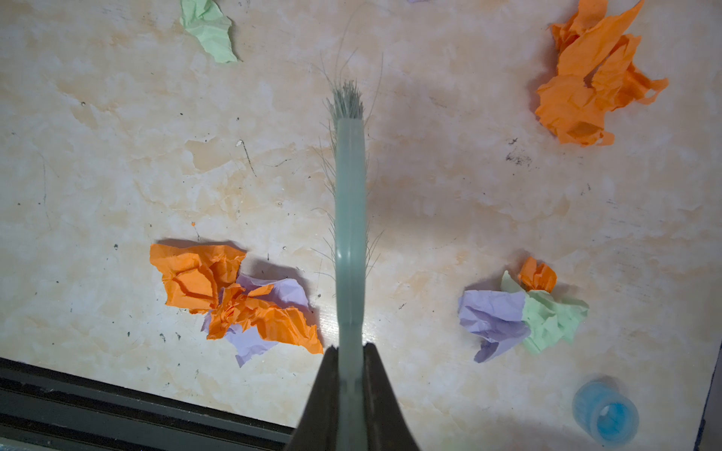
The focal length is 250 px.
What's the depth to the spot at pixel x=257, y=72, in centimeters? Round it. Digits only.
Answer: 24
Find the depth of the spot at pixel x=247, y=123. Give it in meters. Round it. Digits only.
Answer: 0.24
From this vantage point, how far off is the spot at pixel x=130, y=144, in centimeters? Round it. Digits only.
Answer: 23
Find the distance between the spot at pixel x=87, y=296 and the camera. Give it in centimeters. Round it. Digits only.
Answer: 23
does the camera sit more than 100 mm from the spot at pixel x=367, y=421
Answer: no
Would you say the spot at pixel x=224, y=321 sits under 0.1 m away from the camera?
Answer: no
